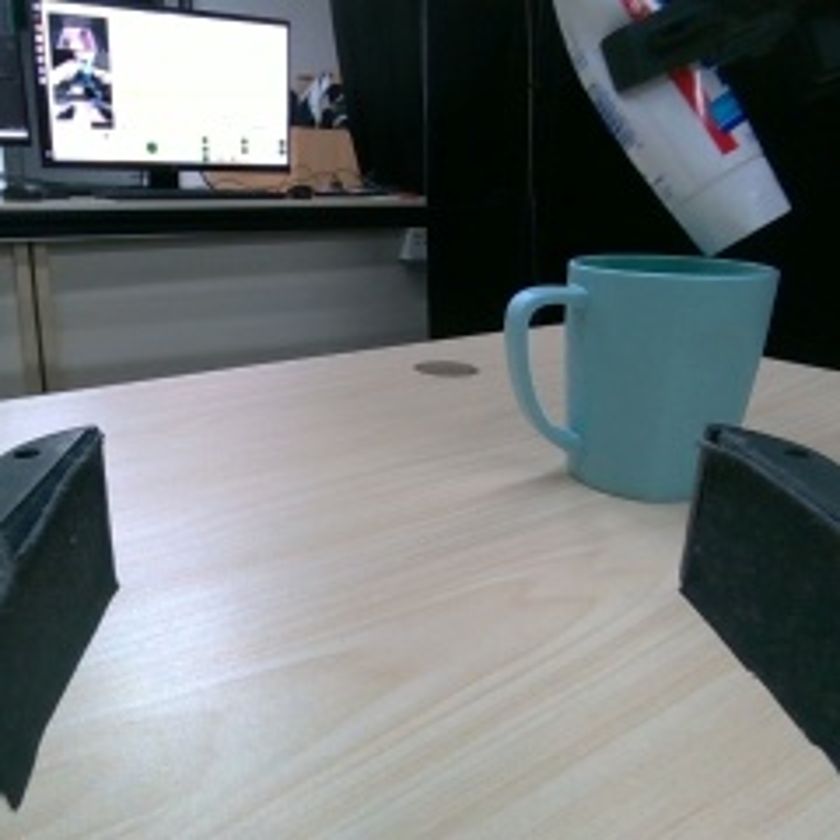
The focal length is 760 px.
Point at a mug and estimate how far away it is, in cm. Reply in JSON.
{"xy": [663, 313], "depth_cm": 30.7}
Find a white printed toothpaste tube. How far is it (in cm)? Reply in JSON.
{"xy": [673, 120], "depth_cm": 30.3}
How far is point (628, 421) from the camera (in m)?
0.329
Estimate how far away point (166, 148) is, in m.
1.726
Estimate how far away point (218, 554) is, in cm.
28.8
